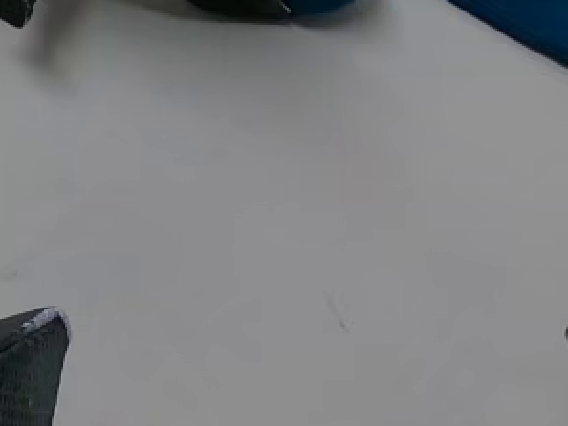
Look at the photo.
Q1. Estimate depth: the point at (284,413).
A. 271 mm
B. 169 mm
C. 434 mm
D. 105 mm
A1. B

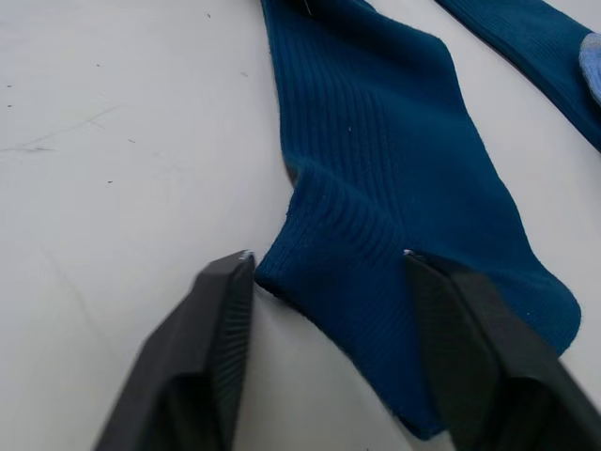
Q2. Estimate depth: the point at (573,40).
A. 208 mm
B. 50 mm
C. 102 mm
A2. A

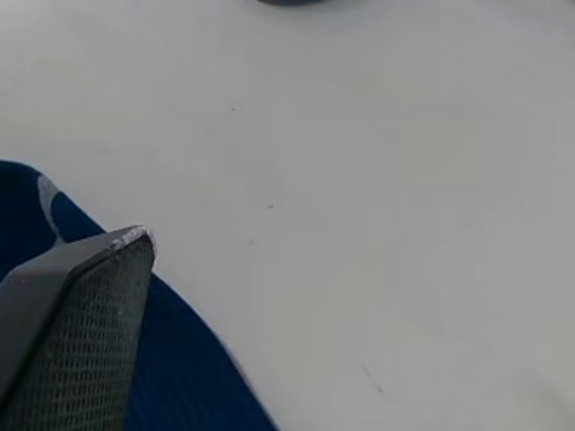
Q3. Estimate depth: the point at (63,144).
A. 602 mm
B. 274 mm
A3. B

